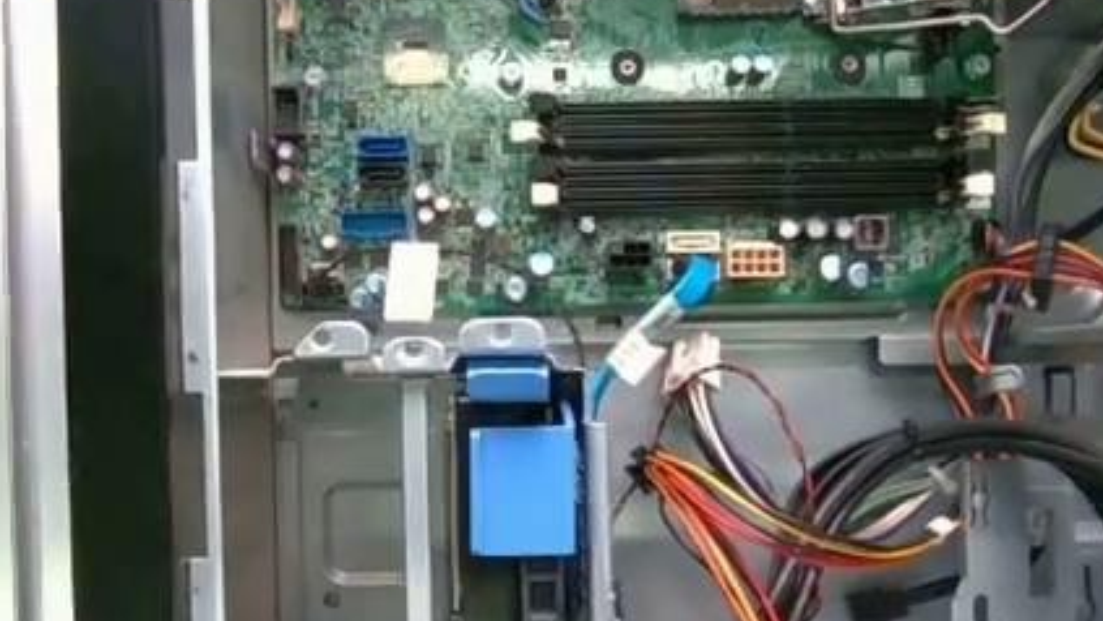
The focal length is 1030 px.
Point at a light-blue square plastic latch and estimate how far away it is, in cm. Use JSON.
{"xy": [525, 468], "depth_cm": 20.9}
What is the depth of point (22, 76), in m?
0.37
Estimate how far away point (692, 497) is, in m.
0.30
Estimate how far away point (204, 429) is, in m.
0.20
